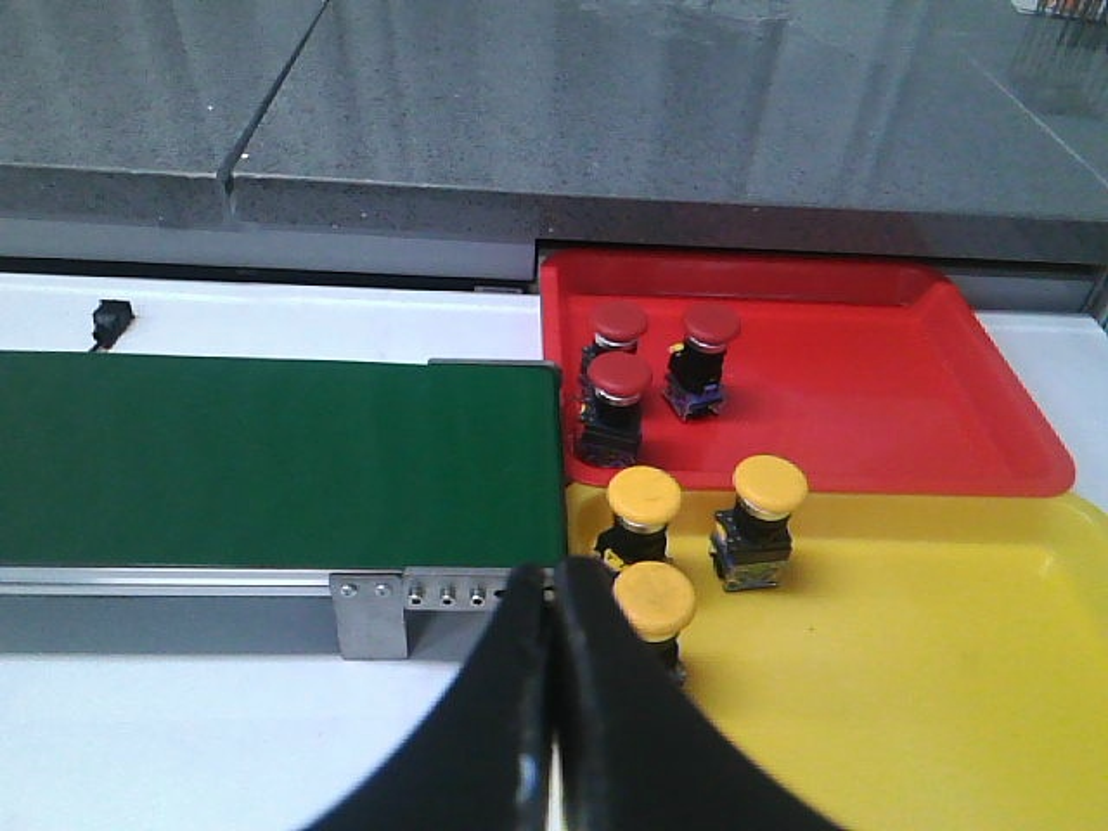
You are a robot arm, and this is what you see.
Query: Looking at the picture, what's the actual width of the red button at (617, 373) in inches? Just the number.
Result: 1.5
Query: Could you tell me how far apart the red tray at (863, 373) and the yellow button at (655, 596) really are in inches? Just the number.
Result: 12.7
